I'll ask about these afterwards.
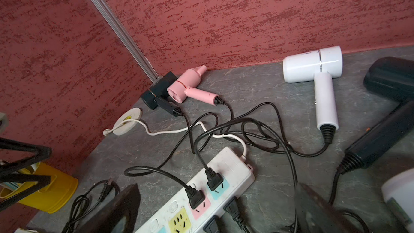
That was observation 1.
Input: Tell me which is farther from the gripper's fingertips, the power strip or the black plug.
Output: power strip
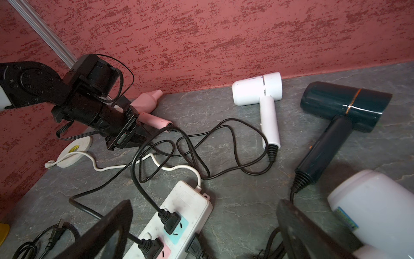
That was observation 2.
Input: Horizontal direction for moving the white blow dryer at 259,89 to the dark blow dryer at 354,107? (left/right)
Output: right
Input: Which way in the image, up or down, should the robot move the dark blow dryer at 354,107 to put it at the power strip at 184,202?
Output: down
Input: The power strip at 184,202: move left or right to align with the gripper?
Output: right
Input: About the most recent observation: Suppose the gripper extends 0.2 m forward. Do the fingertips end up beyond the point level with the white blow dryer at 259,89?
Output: No
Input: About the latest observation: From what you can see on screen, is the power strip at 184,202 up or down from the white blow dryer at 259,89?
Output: down
